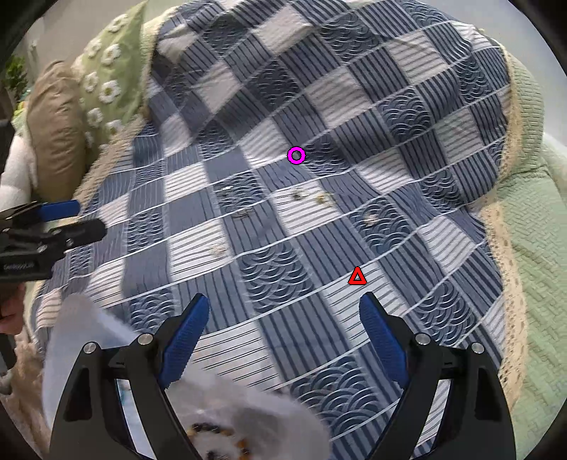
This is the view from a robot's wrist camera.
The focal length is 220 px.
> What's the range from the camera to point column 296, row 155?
13.4 inches
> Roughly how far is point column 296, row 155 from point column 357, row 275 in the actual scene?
8.6 inches
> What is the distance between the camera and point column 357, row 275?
8.9 inches
